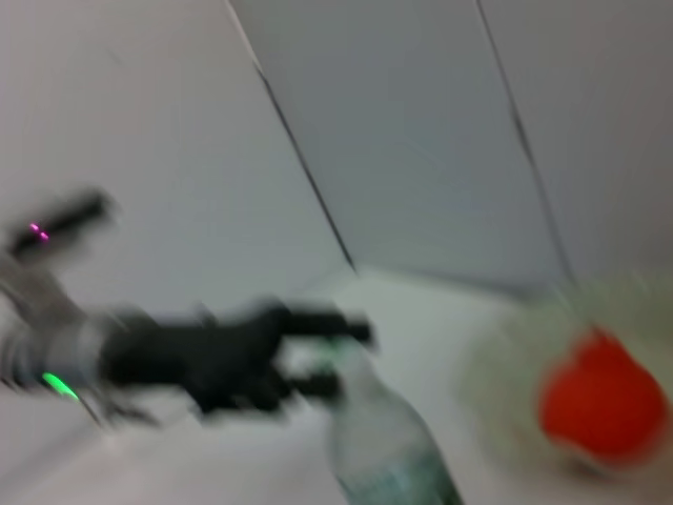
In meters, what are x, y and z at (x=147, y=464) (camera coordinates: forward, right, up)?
(0.671, -0.205, -0.220)

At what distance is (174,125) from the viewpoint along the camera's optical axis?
0.767 metres

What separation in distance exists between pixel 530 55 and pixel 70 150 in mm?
491

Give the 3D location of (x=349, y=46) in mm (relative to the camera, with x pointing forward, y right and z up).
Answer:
(674, 6, 218)

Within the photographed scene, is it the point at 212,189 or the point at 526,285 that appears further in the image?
the point at 212,189

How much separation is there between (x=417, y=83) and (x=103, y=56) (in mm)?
358

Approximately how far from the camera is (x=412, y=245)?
78.3 centimetres

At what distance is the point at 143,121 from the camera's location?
2.450 feet

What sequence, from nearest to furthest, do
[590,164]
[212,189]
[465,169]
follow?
[590,164]
[465,169]
[212,189]

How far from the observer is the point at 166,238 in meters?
0.780

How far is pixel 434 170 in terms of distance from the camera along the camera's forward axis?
0.671 metres

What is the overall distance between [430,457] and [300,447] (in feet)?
0.829

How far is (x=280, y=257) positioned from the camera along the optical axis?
34.42 inches

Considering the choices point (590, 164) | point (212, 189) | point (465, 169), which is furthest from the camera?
point (212, 189)

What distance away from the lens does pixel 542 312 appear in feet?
1.724

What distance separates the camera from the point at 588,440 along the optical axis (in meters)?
0.383

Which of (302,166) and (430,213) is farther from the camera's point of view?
(302,166)

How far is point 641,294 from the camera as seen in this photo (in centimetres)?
49.7

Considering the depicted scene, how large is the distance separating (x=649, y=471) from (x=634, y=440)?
44 millimetres

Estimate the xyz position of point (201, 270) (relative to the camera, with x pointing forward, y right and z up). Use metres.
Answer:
(0.814, -0.182, -0.022)

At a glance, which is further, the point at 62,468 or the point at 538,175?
the point at 62,468

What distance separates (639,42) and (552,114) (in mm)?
95

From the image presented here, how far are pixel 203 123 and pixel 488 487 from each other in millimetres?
544
